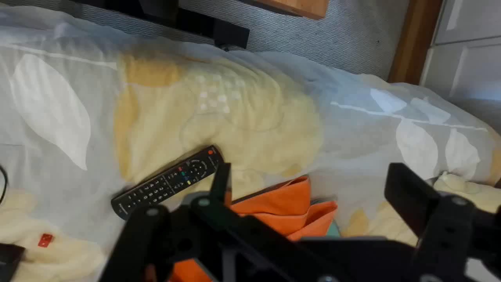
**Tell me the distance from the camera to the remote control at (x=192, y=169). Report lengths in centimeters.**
53.1

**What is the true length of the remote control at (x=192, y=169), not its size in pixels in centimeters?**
21.4

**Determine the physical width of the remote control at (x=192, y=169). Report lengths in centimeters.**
4.9

